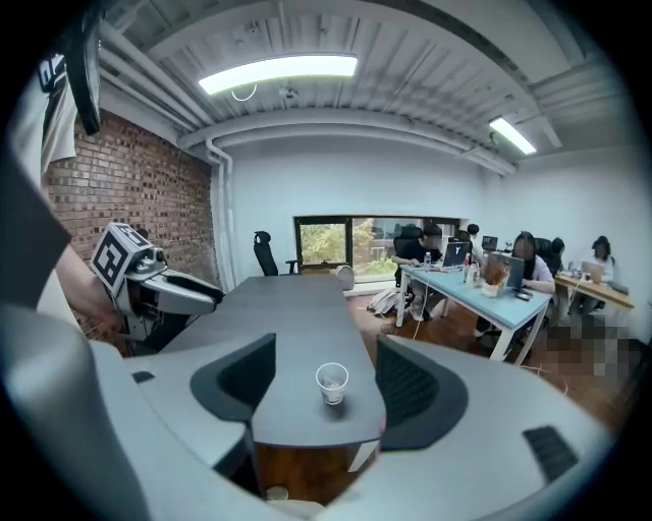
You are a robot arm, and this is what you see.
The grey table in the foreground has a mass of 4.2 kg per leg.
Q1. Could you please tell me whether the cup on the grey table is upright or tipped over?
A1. Upright

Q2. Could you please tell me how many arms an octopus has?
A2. An octopus has eight arms.

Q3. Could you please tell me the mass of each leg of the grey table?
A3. Each leg of the grey table has a mass of 4.2 kg.

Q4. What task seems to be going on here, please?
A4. Reaching for a cup

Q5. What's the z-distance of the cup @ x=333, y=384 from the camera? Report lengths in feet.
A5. approximately 1.1 ft

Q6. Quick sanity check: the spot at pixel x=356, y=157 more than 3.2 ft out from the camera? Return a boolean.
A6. true

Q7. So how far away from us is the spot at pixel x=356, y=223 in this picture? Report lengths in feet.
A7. approximately 8.4 ft

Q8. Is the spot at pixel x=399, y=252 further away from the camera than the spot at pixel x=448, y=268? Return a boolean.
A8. true

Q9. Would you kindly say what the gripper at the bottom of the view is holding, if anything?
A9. The gripper does not appear to be holding anything.

